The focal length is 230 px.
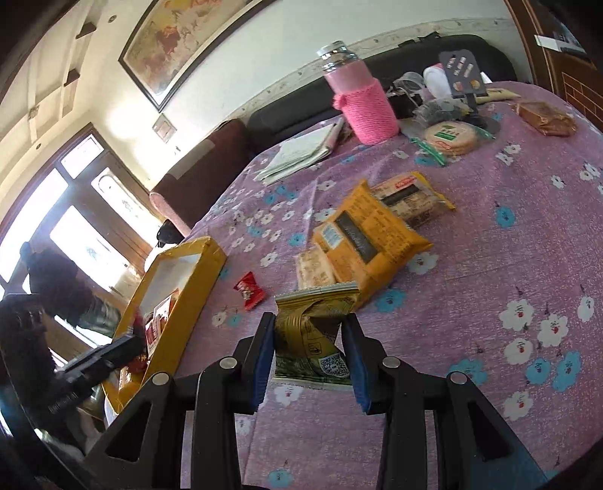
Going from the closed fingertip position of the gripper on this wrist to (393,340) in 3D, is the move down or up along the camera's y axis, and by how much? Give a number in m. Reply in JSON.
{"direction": "down", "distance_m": 0.021}

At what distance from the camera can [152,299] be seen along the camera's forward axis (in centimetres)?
41.0

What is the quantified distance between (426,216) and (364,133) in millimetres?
220

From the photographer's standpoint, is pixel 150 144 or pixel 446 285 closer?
pixel 446 285

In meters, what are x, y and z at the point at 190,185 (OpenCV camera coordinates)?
(-0.769, -0.487, 1.334)

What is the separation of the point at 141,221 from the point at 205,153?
2.129 meters

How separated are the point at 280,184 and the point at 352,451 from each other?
381 mm

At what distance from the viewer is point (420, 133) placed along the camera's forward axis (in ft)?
0.919

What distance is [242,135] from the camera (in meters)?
1.689

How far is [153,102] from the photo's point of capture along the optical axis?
163.0cm

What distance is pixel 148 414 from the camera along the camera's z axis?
5.0cm

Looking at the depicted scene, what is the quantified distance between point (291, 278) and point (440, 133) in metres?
0.277

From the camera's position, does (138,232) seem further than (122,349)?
Yes

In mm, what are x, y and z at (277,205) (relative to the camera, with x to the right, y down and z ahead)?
(-48, -86, 367)

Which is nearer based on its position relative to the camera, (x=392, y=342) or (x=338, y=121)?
(x=392, y=342)

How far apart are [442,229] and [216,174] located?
1.637m

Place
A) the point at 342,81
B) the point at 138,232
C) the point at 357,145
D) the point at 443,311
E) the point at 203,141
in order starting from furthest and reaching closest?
the point at 138,232 → the point at 203,141 → the point at 357,145 → the point at 342,81 → the point at 443,311

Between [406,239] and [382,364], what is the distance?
107 mm

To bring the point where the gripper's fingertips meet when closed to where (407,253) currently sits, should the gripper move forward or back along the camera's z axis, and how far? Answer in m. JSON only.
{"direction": "forward", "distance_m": 0.028}

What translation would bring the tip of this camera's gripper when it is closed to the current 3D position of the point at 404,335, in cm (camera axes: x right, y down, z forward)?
(6.7, 1.7, 1.8)

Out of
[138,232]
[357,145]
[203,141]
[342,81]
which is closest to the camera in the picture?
[342,81]

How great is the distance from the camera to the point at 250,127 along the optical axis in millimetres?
1538

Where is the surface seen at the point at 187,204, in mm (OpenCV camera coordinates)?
(-778, -353, 1330)

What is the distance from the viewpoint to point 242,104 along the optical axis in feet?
5.206

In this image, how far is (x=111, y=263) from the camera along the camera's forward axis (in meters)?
2.292

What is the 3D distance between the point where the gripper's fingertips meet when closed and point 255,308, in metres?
0.135

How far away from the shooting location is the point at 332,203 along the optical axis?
0.292 meters
